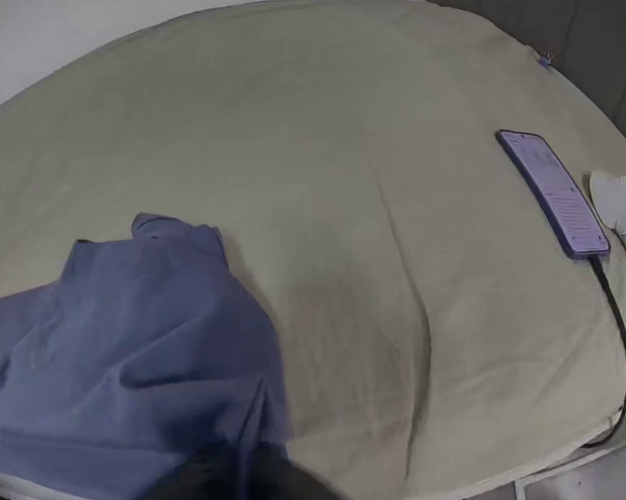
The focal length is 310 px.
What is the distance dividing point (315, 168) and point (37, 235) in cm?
27.8

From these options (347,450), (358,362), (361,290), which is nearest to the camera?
(347,450)

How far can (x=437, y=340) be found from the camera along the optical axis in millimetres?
177

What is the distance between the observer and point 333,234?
0.218 m

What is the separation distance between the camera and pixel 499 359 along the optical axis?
0.559 ft

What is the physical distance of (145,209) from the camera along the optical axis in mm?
231

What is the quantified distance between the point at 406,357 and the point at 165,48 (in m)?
0.684

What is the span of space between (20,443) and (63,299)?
12.6 centimetres

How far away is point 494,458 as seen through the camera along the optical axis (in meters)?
0.143

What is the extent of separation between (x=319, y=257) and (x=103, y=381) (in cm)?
16.3

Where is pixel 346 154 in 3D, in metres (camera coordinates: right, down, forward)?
(0.031, -0.085, 0.266)

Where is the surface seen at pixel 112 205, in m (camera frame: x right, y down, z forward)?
(-0.177, -0.049, 0.236)

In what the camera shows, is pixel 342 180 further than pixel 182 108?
No

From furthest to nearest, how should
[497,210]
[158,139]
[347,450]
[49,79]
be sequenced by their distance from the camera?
[49,79] → [158,139] → [497,210] → [347,450]

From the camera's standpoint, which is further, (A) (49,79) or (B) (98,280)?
(A) (49,79)

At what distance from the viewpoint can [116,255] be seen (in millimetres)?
191

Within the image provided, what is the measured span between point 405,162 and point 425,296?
128 mm

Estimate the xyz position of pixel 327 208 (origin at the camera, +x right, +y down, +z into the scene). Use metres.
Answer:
(0.011, -0.031, 0.231)

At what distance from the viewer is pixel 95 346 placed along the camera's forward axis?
156 mm

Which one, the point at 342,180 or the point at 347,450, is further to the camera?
the point at 342,180

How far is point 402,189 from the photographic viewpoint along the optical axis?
24.5 centimetres

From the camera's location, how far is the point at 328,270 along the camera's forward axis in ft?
0.663

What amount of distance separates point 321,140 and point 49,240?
0.901 feet
